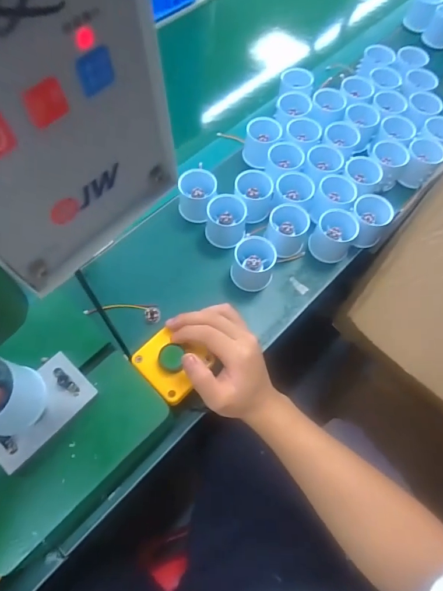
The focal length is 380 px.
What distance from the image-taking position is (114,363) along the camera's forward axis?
15.50 inches

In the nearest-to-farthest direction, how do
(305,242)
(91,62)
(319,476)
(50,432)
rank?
(91,62) < (50,432) < (319,476) < (305,242)

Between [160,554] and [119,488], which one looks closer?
[119,488]

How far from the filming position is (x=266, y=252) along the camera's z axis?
1.645 feet

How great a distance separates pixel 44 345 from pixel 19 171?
0.31 m

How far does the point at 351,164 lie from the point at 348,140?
0.05m

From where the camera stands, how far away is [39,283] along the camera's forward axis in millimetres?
157

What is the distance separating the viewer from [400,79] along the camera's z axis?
63.5 centimetres

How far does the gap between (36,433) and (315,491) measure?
279mm

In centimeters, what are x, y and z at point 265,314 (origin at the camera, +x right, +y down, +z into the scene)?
(5.6, 2.4, 48.7)

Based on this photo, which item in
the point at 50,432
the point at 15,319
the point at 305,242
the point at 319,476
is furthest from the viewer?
the point at 305,242

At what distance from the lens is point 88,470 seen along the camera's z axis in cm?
34.4

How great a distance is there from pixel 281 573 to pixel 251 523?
2.60 inches

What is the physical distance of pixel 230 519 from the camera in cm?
52.8

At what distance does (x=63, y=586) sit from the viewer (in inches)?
22.65

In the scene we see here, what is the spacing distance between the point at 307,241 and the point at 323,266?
41mm

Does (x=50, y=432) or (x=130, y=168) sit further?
(x=50, y=432)

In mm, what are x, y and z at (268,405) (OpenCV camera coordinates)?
(51, 118, 409)

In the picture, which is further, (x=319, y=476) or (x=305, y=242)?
(x=305, y=242)

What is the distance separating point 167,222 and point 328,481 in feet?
1.25

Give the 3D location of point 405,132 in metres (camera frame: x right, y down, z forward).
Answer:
(0.284, -0.251, 0.585)

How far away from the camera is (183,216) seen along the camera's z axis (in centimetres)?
54.6

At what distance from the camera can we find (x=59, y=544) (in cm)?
37.3
